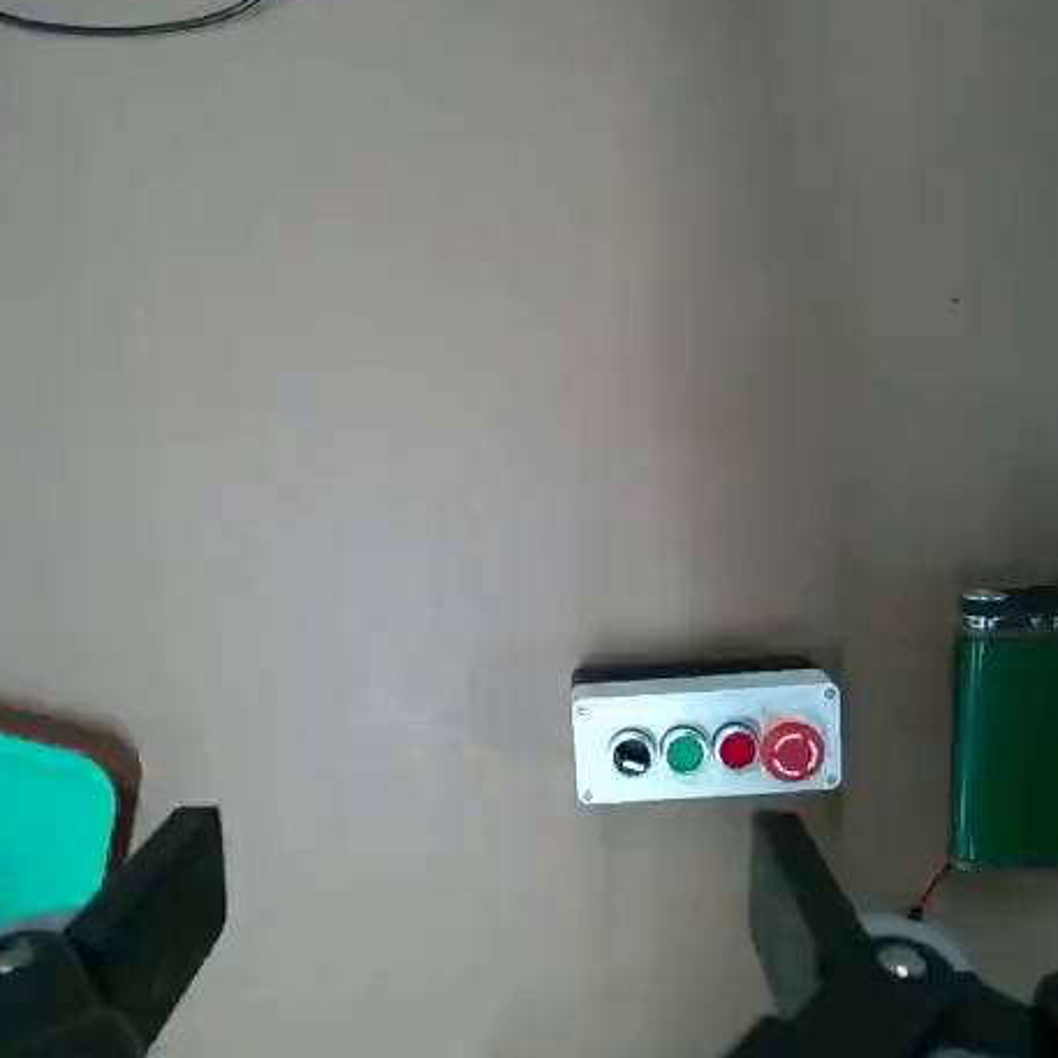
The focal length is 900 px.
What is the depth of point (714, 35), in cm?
57.8
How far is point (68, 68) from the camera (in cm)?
59.3
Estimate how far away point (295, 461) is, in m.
0.62
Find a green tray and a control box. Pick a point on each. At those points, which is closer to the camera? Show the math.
Green tray: at (19, 811), depth ≈ 66.1 cm
Control box: at (725, 735), depth ≈ 56.2 cm
Comparison: 56.2 < 66.1
Answer: control box
